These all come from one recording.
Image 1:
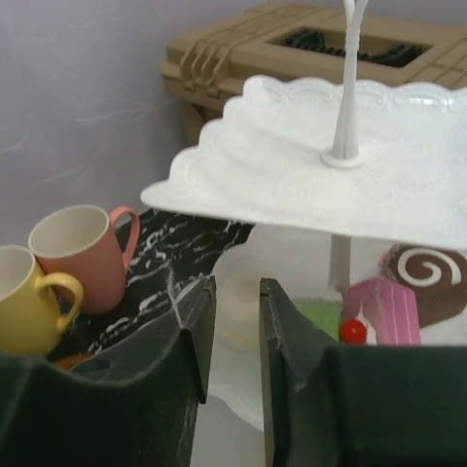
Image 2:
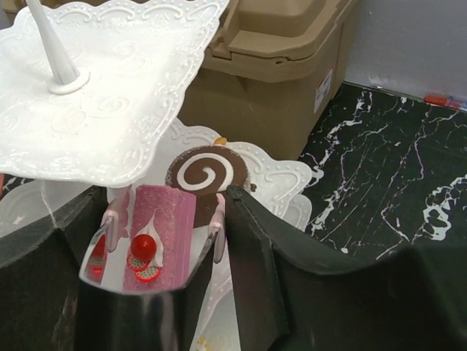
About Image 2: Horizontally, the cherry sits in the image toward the left.
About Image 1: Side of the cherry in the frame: right.
